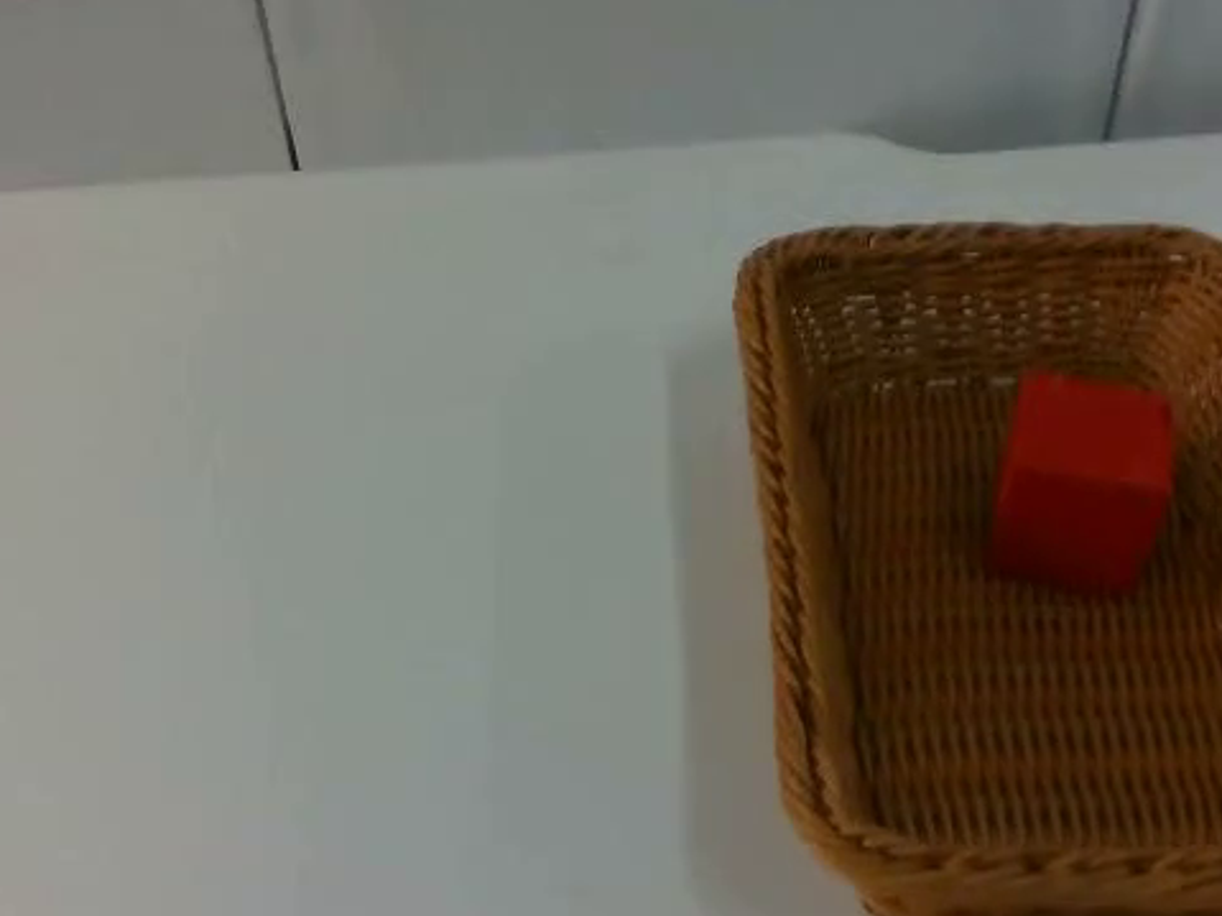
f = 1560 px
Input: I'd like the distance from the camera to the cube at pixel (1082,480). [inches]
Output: approximately 19.5 in
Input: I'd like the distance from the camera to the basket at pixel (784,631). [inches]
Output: approximately 17.9 in
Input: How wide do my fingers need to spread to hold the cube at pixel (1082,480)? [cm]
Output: approximately 5.3 cm
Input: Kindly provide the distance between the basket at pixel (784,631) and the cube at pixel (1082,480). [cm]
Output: approximately 11.7 cm
